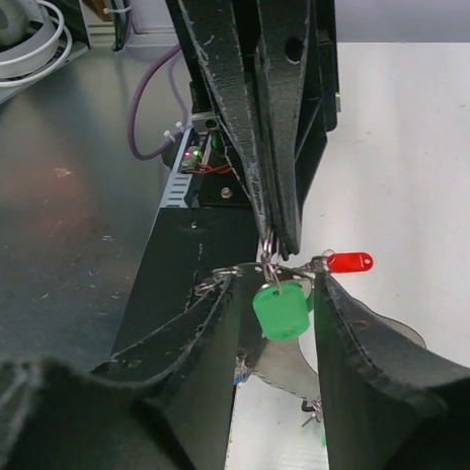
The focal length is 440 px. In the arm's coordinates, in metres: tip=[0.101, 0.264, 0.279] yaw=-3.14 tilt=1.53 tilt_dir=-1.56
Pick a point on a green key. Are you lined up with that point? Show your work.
Green key: at (281, 310)
Spot straight below the gripper: (284, 332)
Error right in the image: about -0.001 m
Error up in the image: about 0.007 m
Image right, in the arm's axes = (cos(yaw), sin(yaw)) = (cos(-3.14), sin(-3.14)) = (-1.000, -0.002)
Image up, in the arm's axes = (-sin(yaw), cos(yaw)) = (0.002, -1.000)
Move = error right * image right + error up * image up = -0.001 * (-1.000, -0.002) + 0.007 * (0.002, -1.000) = (0.001, -0.007) m
Target = tip + move = (0.101, 0.264) + (0.001, -0.007) = (0.102, 0.257) m
Distance to move = sqrt(0.001^2 + (-0.007)^2) = 0.007 m
Lined up (within 0.02 m)? 0.007 < 0.02, so yes
